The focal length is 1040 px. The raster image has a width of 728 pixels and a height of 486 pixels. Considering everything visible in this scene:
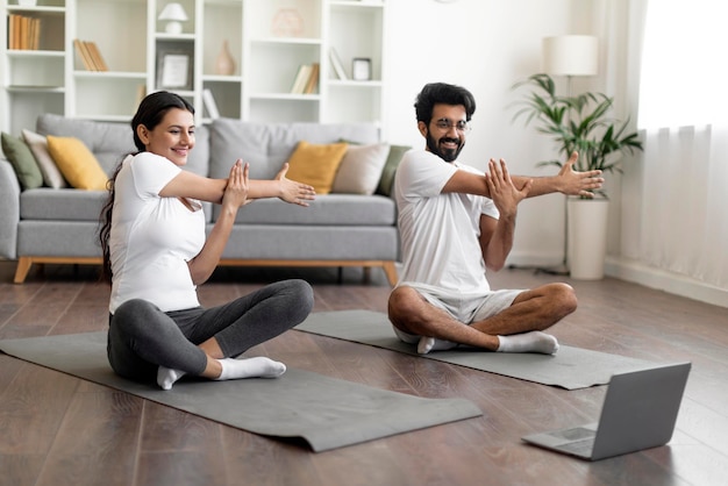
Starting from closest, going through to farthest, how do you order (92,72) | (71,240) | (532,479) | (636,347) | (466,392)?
(532,479) < (466,392) < (636,347) < (71,240) < (92,72)

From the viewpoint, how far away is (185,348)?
274cm

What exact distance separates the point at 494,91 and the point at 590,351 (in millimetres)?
3913

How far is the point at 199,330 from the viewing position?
118 inches

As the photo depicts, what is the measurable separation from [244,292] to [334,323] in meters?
1.20

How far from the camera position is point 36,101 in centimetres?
705

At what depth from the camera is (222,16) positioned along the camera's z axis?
716 cm

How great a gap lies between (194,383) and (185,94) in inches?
172

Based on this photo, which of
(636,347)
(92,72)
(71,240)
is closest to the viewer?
(636,347)

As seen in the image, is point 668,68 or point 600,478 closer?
point 600,478

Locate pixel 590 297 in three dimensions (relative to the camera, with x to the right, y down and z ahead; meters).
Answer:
(1.19, 0.29, 5.46)

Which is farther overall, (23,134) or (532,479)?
(23,134)

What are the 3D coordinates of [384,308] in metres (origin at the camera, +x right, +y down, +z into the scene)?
(0.09, 0.31, 4.82)

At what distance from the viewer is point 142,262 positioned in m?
2.87

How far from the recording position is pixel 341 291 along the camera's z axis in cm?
548

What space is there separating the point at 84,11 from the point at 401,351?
444cm

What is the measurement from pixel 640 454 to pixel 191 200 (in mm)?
1475

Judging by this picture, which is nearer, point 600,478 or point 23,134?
point 600,478

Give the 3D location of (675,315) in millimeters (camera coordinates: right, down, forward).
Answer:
(1436, 335, 4777)

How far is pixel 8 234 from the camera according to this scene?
544cm

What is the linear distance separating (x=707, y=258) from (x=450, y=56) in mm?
2607

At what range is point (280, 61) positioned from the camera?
7281 mm

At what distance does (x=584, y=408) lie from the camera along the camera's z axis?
9.07 ft
